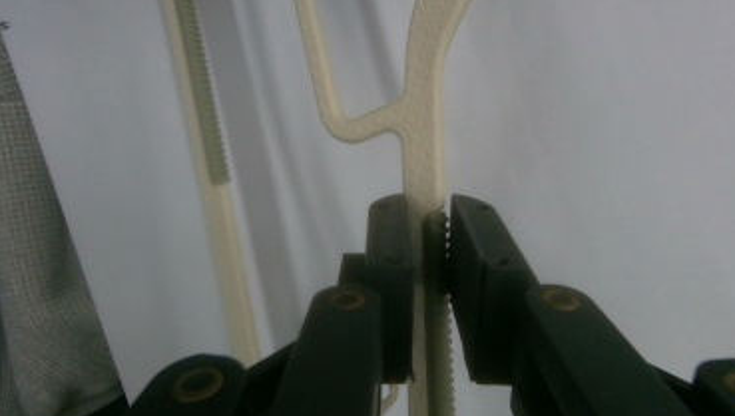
What's the depth to the point at 56,357? (in cm) Digits only.

21.0

What's the depth to the point at 202,18? (in cm) Digits only.

16.9

What's the depth to the point at 712,10? (in cm) Digits only.

18.8

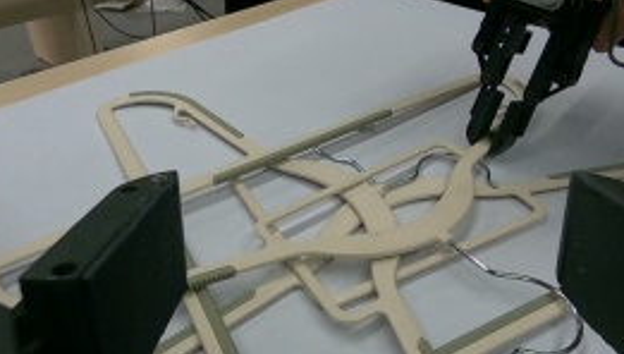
What's the depth to the point at 594,29? (in cm) Digits only.

30.2

What's the depth to the point at 271,29? (in cm) Digits only.

55.9

What's the depth to the point at 555,202? (in cm) Digits only.

31.7

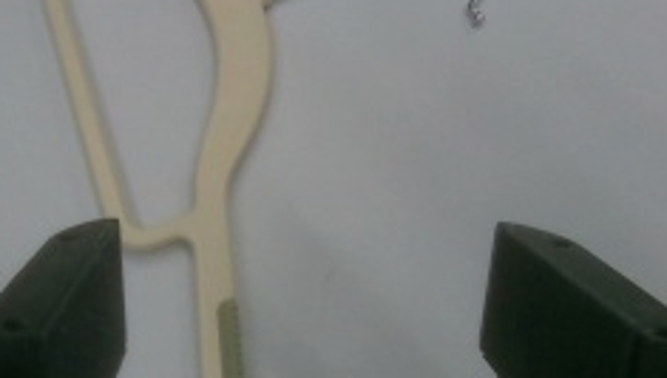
What's the depth to the point at 412,285? (in cm) Digits only.

18.0

What's the depth to the point at 418,126? (in cm) Digits only.

20.3

What's the depth to the point at 415,191? (in cm) Digits only.

19.3

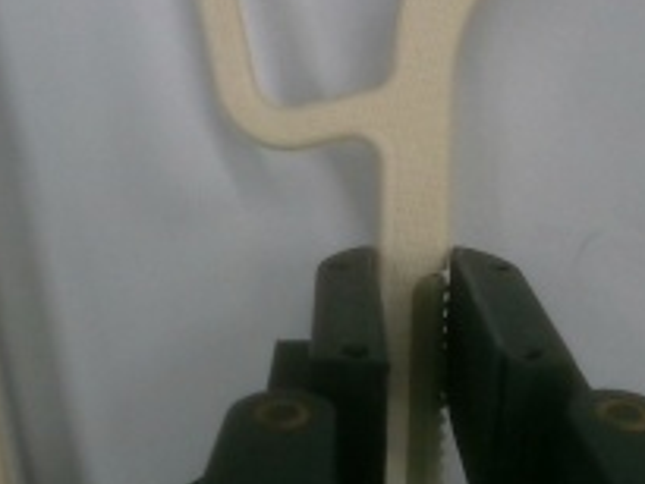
What's the depth to the point at 624,287? (in cm) Digits only.

12.2

What's the depth to the point at 259,26? (in cm) Digits only.

12.0

What's the depth to the point at 479,385? (in cm) Digits only.

7.7

